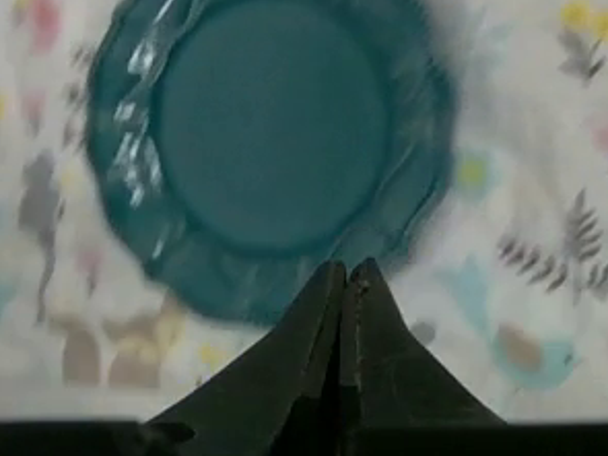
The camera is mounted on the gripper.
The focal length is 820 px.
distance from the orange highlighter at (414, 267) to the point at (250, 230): Not in the image
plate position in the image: (268, 114)
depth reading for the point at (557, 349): 14.5 in
